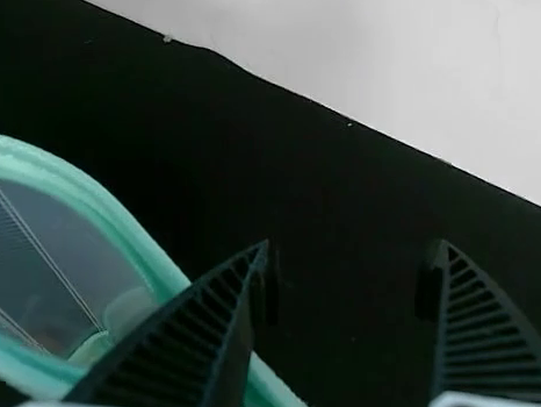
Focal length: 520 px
Tell me the distance between the surface at (89, 402) and the surface at (209, 397). Use m. Tell me briefly. The distance is about 0.018 m.
Camera-to-surface at (480, 338) range? Use m. Tell me briefly. It's 0.096 m away.
Estimate depth: the surface at (409, 27). Use m. Tell me briefly. Roughly 0.306 m from the viewpoint.
The surface at (223, 330) is how far from the camera? Use m. Tell me briefly. Estimated at 0.104 m.
Need depth of the surface at (206, 384) from the camera. Use m. Tell me briefly. It's about 0.091 m away.
what is distance of the surface at (209, 397) to the camera
Use m. Tell me briefly. 0.088 m or so.
